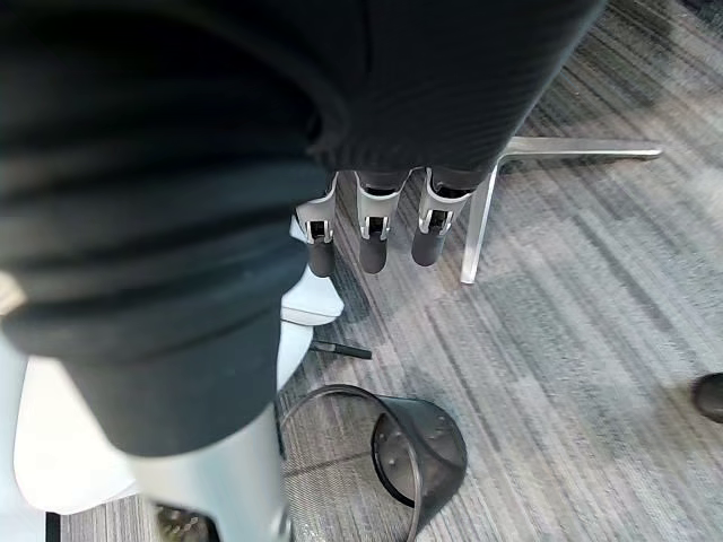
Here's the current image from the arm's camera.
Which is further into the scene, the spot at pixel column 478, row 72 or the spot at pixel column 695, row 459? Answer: the spot at pixel column 695, row 459
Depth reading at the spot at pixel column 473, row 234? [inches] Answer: 23.9 inches
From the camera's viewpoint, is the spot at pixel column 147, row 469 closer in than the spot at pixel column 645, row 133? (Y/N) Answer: Y
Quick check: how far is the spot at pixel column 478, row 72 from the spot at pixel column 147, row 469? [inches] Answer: 3.5 inches
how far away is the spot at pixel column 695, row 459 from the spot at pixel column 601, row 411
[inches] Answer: 4.2 inches
